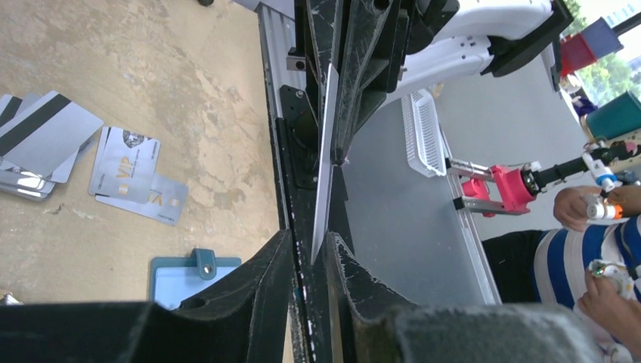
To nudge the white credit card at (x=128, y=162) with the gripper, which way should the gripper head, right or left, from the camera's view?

left

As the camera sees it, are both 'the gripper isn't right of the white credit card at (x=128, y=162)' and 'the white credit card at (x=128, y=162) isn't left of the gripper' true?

no

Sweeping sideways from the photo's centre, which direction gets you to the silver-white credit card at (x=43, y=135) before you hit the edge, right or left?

left

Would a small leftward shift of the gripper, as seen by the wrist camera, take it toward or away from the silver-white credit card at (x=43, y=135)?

toward

